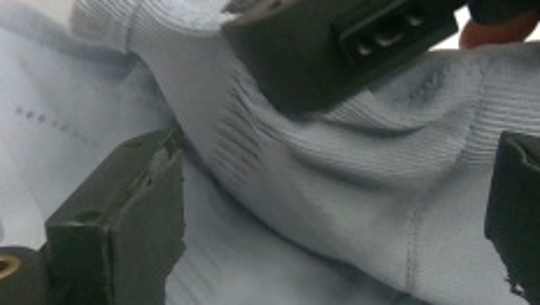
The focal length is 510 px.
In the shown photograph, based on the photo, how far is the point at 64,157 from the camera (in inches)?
8.90

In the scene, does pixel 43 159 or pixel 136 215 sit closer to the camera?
pixel 136 215

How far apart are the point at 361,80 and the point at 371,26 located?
1.2 cm

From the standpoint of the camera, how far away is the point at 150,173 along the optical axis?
0.287ft

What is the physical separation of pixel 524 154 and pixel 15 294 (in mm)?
83

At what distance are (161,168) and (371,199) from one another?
0.300 feet

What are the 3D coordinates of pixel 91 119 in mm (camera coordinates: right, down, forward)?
(-84, -16, 244)

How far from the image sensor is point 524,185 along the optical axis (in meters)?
0.087

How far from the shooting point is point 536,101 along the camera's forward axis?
13.9 centimetres

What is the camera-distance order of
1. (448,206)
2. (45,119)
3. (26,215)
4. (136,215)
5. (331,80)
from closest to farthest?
(136,215), (331,80), (448,206), (26,215), (45,119)

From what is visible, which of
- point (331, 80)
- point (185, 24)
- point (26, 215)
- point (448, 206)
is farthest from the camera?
point (26, 215)

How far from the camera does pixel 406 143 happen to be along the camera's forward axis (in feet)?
0.486

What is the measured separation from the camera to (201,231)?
21.5 centimetres

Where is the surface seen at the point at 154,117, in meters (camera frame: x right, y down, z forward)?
(-0.056, -0.017, 0.248)

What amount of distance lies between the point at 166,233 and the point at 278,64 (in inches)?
1.53

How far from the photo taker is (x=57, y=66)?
252 millimetres

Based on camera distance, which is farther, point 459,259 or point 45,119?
point 45,119

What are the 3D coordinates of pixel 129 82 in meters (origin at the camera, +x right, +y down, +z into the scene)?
(-0.070, -0.035, 0.256)

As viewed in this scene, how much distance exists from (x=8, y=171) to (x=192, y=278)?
0.294 feet

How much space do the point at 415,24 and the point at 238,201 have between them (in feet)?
0.457

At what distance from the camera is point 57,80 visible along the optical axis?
9.81 inches

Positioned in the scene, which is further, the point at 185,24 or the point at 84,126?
the point at 84,126

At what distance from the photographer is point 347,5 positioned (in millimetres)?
95
